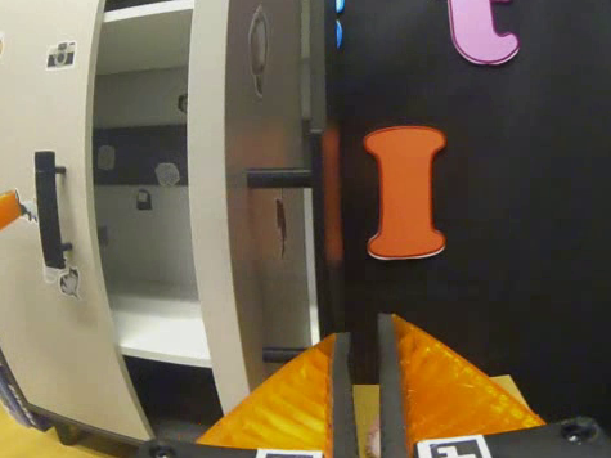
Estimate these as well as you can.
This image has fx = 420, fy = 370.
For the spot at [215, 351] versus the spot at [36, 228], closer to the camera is the spot at [215, 351].
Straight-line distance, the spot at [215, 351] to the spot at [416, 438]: 94 mm.
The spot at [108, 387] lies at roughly 461 mm from the camera.
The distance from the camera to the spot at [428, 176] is 737 mm.
